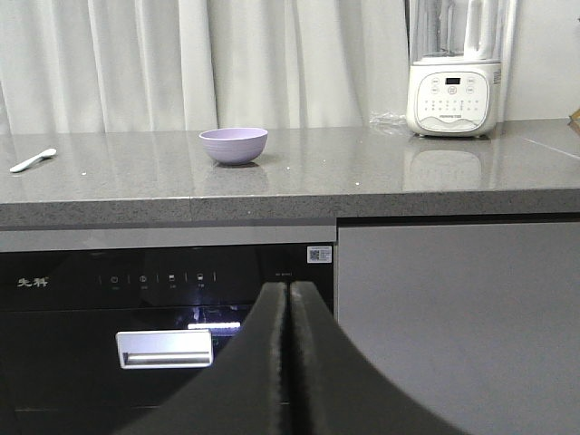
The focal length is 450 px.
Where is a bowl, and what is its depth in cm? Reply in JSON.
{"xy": [228, 145], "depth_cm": 84.7}
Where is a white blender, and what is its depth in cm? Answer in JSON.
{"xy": [456, 45], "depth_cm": 111.2}
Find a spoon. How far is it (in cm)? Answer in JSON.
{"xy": [49, 153], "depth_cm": 97.5}
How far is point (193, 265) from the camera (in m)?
0.73
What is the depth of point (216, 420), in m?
0.06
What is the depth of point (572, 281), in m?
0.75
